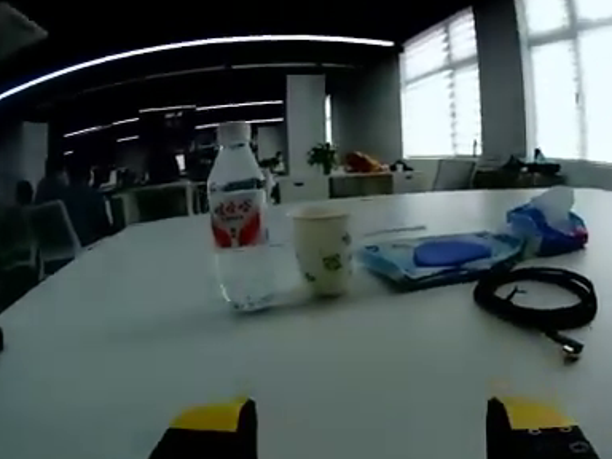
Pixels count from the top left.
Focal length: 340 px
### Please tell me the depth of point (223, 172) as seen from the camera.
From the lens, point (223, 172) is about 11.8 in away.

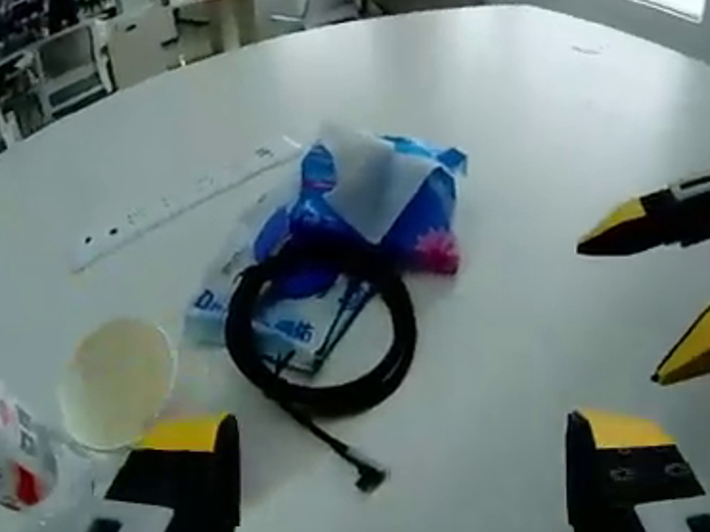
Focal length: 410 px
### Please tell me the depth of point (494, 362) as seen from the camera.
From the lens, point (494, 362) is about 10.0 in away.

